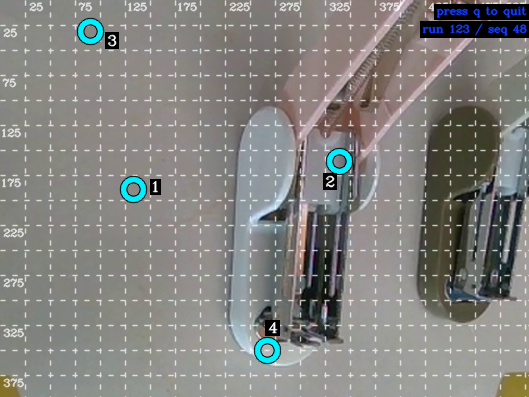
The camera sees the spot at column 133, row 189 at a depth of 140 mm.
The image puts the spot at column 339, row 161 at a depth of 143 mm.
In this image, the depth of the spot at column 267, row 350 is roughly 151 mm.
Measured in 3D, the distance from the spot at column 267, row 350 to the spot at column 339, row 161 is 52 mm.
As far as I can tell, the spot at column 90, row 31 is 134 mm from the camera.
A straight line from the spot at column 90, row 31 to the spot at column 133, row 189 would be 38 mm long.
